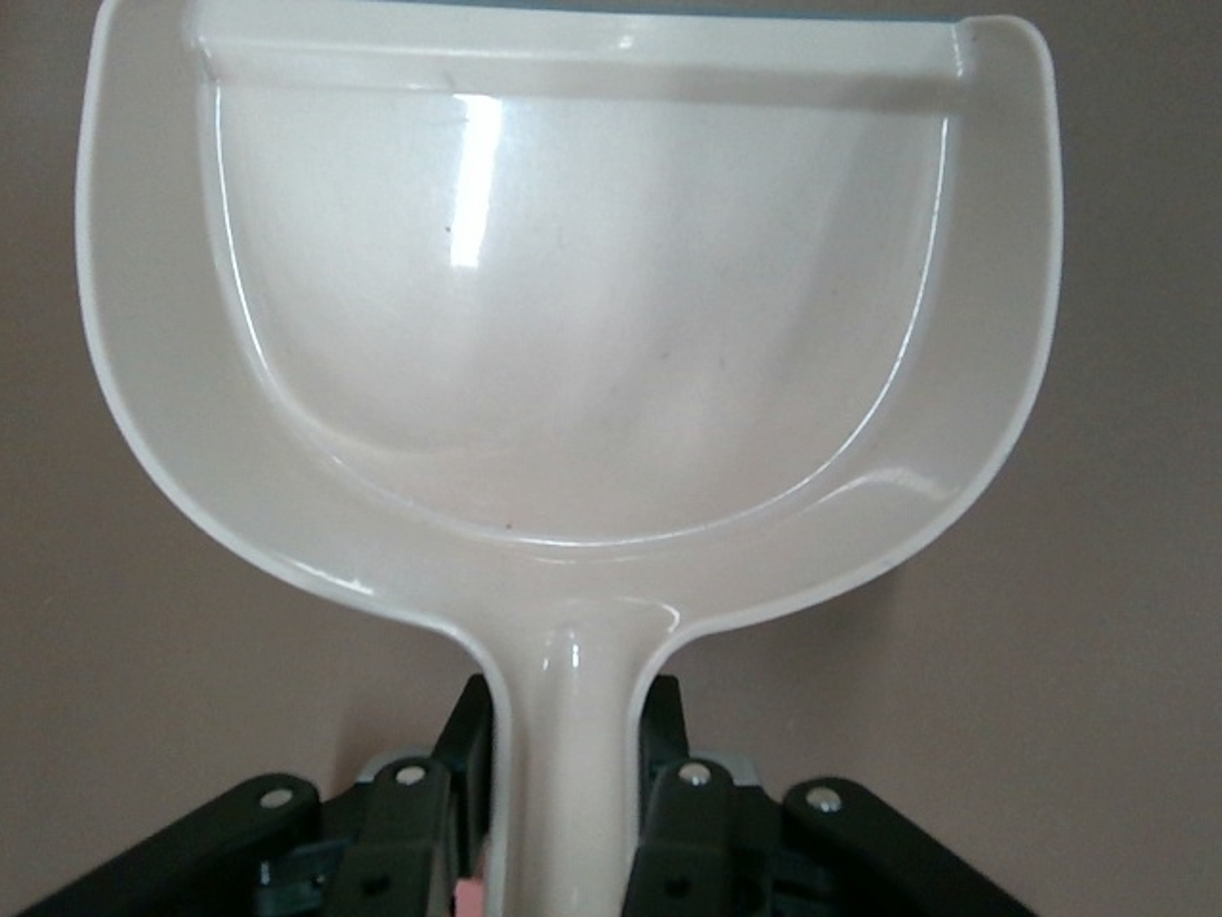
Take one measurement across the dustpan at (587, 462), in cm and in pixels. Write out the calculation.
Physical span ~ 18.5 cm
Endpoints: (135, 451), (994, 473)
Span in the image = sqrt((994 - 135)**2 + (473 - 451)**2) = 859 px
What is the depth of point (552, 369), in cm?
21.3
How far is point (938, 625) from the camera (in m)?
0.327
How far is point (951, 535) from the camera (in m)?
0.327
